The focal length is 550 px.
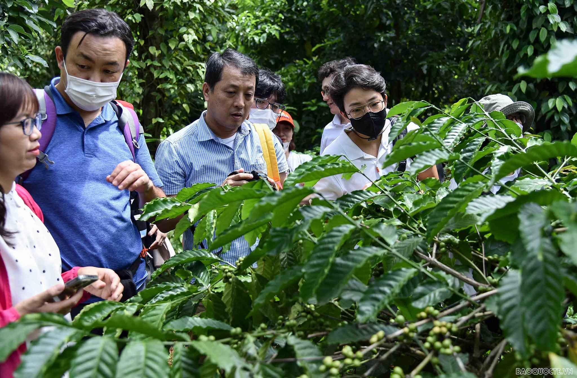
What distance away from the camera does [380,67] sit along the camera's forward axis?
9102mm

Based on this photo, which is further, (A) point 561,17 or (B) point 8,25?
(A) point 561,17

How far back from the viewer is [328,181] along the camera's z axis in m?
3.25

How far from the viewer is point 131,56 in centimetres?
647

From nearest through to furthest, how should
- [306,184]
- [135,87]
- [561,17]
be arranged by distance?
[306,184] → [561,17] → [135,87]

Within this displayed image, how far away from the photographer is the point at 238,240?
321 cm

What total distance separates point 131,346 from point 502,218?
800mm

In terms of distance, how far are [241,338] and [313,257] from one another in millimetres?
325

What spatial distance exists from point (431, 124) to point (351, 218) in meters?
0.41

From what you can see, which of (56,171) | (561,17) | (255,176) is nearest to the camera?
(56,171)

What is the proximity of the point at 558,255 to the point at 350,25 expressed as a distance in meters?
8.27

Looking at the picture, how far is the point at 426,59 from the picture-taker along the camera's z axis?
8.73 metres

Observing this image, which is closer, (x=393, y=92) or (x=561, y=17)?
(x=561, y=17)

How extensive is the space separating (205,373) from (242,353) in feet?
0.32

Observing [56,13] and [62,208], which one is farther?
[56,13]

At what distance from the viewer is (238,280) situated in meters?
1.53

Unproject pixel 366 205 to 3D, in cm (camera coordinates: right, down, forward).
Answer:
(25, 5, 176)

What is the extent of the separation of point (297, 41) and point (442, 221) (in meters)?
9.36

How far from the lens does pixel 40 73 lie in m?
12.4

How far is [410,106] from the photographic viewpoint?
178 centimetres

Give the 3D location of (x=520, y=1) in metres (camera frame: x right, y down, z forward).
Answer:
(2.29, -1.85, 5.42)

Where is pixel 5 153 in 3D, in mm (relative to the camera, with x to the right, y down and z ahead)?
(-905, -112, 1755)

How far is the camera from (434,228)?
1.25 m
